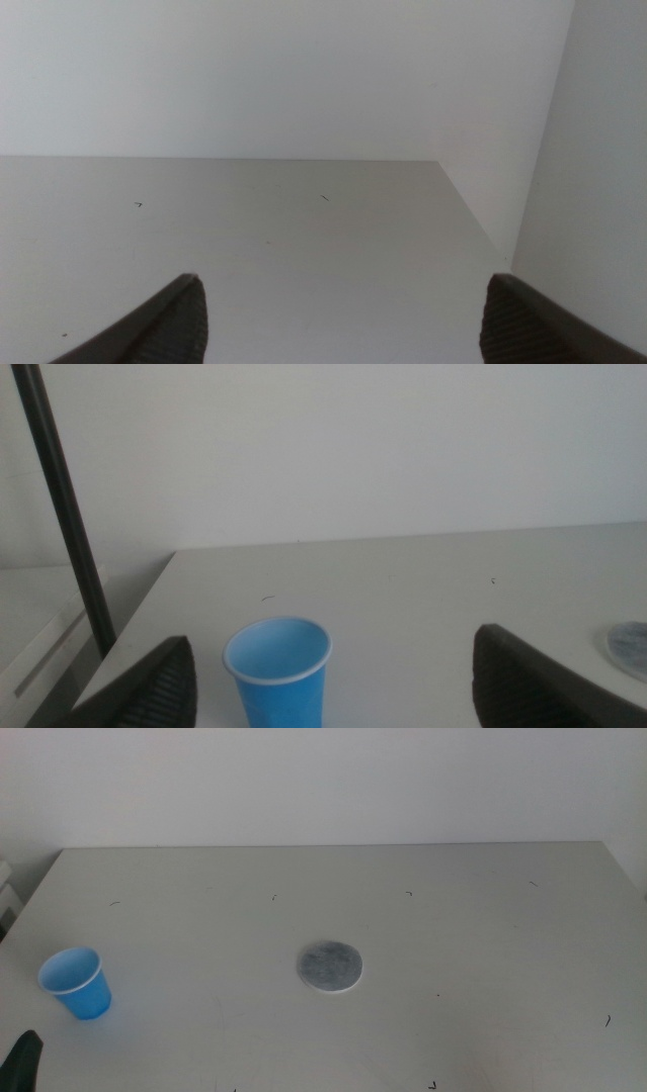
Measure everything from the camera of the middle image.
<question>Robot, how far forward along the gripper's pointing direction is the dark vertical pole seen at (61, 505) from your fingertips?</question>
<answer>31.9 centimetres.</answer>
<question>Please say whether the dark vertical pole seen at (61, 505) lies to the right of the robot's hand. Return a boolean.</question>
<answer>False</answer>
